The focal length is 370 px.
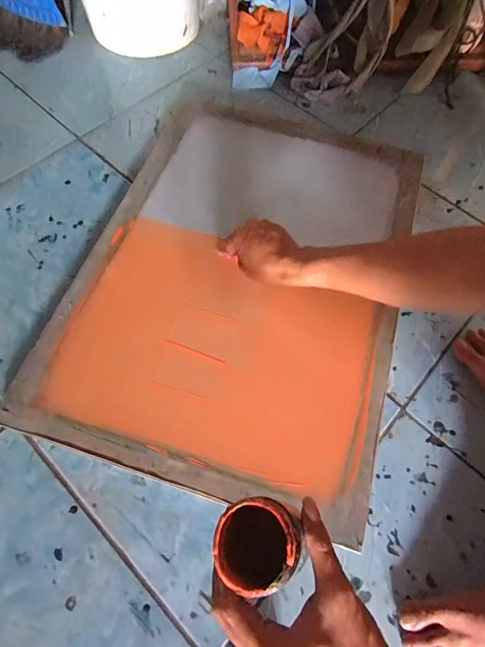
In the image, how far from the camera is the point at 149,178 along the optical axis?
0.689 m

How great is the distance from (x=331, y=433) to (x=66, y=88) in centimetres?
90.1

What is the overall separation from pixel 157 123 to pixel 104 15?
0.267 m

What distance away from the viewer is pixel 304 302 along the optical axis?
0.603 m

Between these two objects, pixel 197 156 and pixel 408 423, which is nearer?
pixel 408 423

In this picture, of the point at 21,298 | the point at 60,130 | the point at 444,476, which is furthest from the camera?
the point at 60,130

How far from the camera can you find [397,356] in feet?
1.949

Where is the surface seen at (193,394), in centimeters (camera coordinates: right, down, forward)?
(-6.9, 10.1, 54.2)

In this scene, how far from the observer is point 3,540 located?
1.618 ft

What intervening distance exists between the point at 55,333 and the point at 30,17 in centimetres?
80.3

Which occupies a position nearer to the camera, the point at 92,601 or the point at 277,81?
the point at 92,601

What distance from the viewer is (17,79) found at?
2.717 ft

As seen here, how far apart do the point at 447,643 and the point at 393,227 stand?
0.589 m

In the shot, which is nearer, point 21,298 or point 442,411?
point 442,411

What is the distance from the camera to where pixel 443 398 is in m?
0.565

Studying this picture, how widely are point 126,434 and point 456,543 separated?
45.9cm

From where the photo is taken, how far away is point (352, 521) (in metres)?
0.474

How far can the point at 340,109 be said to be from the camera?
0.806m

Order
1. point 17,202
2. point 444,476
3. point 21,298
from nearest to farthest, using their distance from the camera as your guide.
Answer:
point 444,476 → point 21,298 → point 17,202

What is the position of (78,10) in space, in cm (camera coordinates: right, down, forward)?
(-39.0, -74.8, 87.1)

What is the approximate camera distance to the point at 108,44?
2.833 feet

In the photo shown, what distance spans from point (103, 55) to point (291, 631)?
1.108m

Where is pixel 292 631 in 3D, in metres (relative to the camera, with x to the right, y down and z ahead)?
(0.036, 0.217, 0.272)
